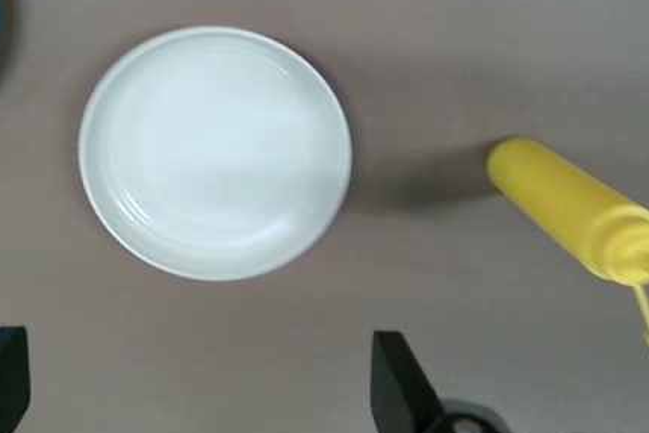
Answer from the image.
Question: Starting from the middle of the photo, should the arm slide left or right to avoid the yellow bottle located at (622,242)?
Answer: left

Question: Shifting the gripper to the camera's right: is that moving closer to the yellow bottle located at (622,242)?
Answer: yes

